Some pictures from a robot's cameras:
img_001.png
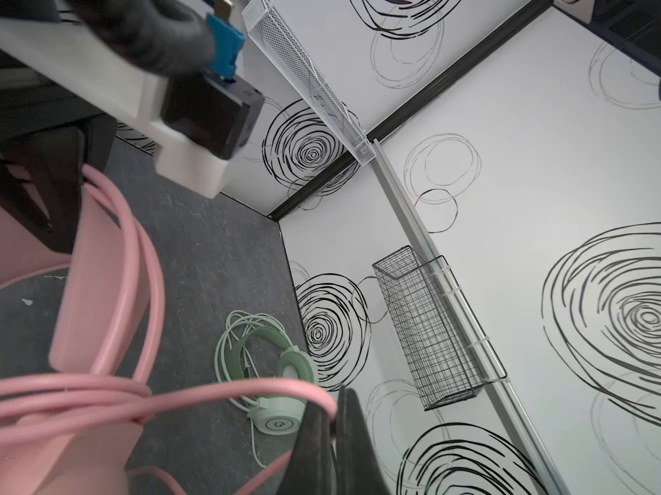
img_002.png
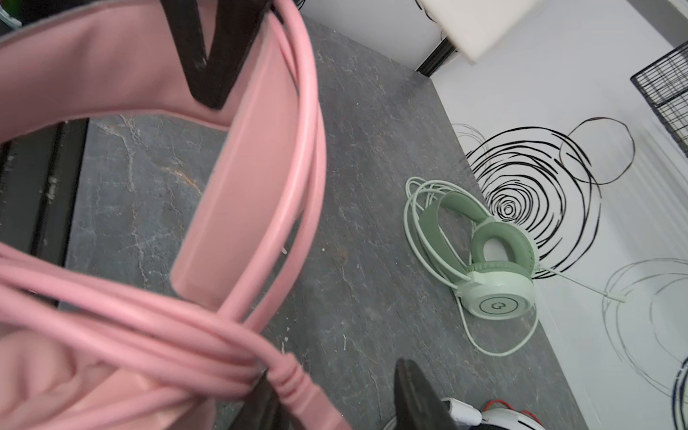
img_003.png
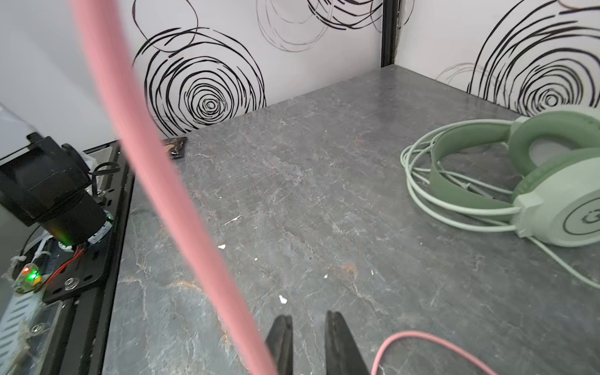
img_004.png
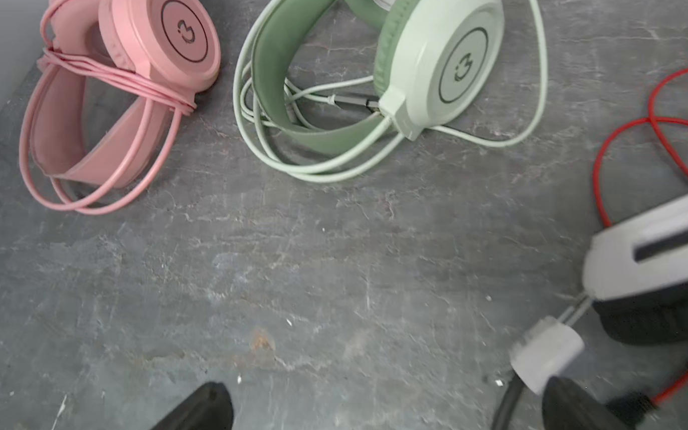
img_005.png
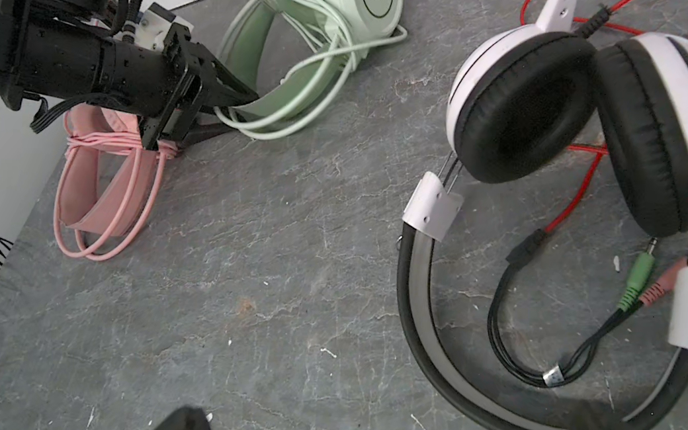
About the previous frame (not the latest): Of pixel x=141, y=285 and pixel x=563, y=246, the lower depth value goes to pixel x=563, y=246.
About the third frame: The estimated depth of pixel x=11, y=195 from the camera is 297 mm.
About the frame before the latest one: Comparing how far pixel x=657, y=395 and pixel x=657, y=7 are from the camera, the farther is pixel x=657, y=7.
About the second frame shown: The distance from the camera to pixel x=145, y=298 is 74 mm.
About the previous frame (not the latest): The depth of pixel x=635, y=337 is 141 mm.
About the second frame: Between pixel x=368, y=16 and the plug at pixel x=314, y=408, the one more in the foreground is the plug at pixel x=314, y=408.
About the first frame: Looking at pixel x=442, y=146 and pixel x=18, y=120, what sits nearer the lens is pixel x=18, y=120.
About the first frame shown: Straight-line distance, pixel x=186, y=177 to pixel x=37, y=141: 61 mm.
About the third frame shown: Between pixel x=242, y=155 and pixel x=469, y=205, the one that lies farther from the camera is pixel x=242, y=155.
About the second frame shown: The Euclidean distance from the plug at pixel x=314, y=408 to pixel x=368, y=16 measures 810 mm.
